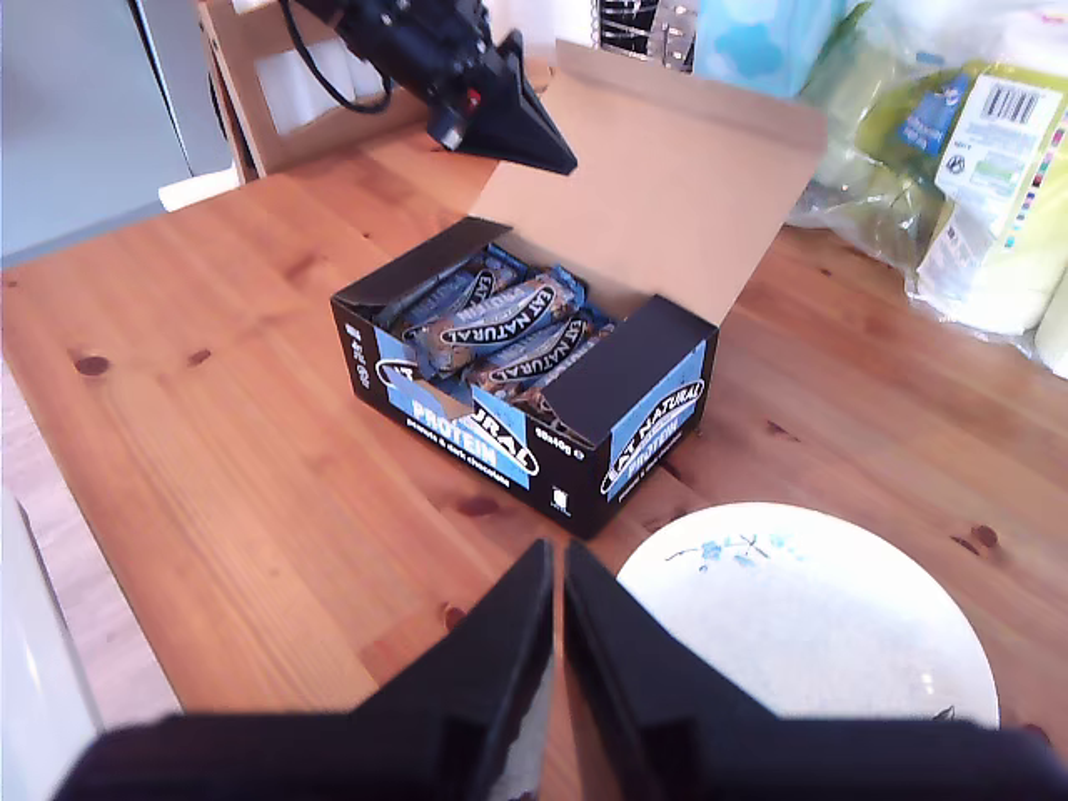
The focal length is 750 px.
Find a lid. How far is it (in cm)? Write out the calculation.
Pixel: (695, 167)
Edge pixels: (601, 273), (699, 79)
Size in pixels = √((699 − 601)² + (273 − 79)²) = 217 px
Physical size ≈ 15.3 cm
Distance = focal length × physical size / size in pixels = 750 × 15.3 / 217 = 52.9 cm
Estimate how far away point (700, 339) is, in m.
0.488
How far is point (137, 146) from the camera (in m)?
2.091
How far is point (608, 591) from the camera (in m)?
0.108
